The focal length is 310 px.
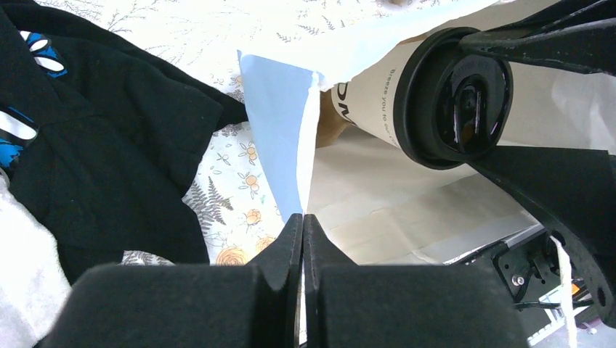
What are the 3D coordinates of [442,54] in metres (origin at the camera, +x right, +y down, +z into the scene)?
(0.076, -0.070, 0.176)

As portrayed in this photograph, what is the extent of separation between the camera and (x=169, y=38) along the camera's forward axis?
1.292ft

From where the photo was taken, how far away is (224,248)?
358 millimetres

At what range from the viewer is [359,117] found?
0.802ft

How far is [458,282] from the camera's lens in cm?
3.3

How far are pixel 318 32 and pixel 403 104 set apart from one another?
0.298 m

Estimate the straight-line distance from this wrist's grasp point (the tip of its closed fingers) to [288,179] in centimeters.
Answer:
2.0

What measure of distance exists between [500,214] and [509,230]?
0.011 meters

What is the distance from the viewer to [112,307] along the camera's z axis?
3.1 cm

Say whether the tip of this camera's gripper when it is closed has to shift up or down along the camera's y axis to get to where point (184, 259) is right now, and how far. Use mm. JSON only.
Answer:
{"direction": "down", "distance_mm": 68}

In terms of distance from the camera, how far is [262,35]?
1.369 ft

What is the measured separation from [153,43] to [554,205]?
43.6 cm

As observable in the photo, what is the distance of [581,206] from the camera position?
0.488ft

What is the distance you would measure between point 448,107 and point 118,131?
1.011ft

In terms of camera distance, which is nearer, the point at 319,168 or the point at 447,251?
the point at 447,251

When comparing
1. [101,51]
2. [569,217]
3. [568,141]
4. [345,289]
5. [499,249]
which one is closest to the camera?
[345,289]

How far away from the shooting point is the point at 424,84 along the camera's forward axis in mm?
180

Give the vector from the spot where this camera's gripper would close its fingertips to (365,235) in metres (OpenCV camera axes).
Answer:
(0.037, 0.018, 0.047)

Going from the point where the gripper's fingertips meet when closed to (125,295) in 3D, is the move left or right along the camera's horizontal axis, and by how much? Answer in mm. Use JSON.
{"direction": "left", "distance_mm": 17}

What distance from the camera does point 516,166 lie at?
183 millimetres

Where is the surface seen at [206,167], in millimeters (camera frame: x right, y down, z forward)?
(-123, -11, 372)

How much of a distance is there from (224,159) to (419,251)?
26.7cm

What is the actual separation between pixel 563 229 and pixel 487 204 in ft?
0.176

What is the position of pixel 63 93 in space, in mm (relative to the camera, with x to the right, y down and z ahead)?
(-236, -80, 297)

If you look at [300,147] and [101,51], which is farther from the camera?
[101,51]

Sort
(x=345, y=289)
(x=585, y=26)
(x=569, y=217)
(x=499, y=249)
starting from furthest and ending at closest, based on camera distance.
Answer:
(x=499, y=249)
(x=569, y=217)
(x=585, y=26)
(x=345, y=289)

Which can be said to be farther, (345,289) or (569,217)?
(569,217)
